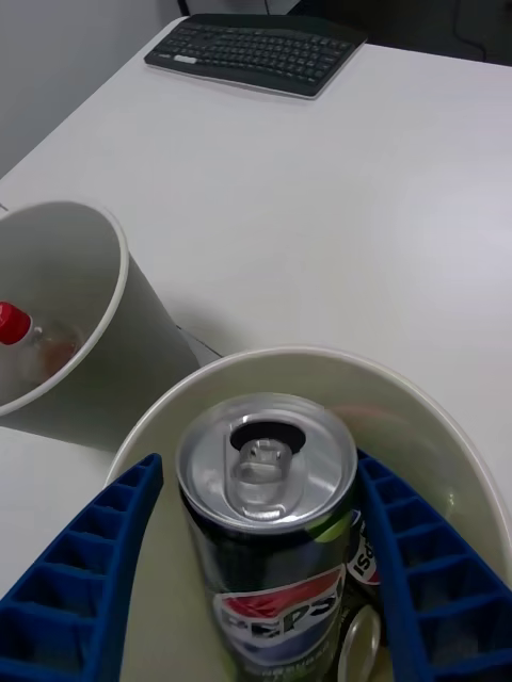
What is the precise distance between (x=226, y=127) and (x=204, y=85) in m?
0.155

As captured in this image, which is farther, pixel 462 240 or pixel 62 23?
pixel 62 23

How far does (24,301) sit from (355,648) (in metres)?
0.428

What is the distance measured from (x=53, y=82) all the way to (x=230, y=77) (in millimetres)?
1251

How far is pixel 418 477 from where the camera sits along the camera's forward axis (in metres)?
0.251

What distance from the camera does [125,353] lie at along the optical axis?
12.98 inches

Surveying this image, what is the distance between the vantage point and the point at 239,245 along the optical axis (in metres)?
0.591

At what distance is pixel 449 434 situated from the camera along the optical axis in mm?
203

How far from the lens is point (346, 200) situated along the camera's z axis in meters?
0.577

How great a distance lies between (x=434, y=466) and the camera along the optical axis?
23.0 cm

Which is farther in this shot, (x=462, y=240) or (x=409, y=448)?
(x=462, y=240)

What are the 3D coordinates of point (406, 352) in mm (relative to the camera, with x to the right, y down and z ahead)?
(170, 9, 457)

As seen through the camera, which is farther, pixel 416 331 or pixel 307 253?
pixel 307 253

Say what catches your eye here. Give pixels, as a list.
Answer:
- can [269, 501]

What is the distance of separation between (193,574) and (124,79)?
97.5cm

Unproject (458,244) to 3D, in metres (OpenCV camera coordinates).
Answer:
(0.248, -0.120, 0.500)

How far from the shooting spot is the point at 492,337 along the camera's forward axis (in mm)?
439

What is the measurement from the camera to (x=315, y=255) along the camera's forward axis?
54.9 cm
